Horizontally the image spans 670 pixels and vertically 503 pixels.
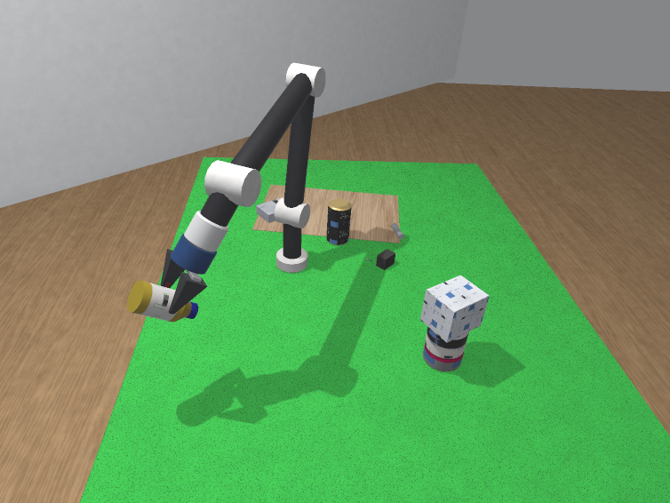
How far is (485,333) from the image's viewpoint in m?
1.202

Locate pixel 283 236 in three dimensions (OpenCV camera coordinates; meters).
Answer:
(-0.133, -0.038, 1.324)

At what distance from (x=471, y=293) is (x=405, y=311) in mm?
260

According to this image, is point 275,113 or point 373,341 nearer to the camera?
point 275,113

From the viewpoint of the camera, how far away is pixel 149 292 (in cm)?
84.4

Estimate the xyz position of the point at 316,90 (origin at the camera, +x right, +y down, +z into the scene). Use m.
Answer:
(-0.041, -0.366, 1.150)

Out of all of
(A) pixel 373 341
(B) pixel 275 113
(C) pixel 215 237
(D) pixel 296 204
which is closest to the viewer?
(C) pixel 215 237

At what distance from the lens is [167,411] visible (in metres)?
0.972

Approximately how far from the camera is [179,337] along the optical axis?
3.727 feet

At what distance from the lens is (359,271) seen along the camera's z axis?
4.527 feet

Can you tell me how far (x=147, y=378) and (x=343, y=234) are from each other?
25.97 inches

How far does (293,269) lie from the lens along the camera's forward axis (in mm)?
1348

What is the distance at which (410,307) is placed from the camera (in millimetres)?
1265

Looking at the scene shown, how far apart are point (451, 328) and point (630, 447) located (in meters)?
0.398

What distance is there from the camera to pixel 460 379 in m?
1.081

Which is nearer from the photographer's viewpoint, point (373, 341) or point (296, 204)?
point (373, 341)

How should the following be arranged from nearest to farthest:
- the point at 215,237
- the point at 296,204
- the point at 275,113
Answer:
the point at 215,237, the point at 275,113, the point at 296,204

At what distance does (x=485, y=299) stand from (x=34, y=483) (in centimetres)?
157.3

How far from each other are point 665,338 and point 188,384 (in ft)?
7.633

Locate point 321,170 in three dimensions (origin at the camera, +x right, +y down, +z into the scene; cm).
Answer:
(-5.1, -30.4, 189.5)

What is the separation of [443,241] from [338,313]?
0.473 m

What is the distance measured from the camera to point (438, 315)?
1.016 metres

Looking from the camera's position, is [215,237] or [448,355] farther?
[448,355]
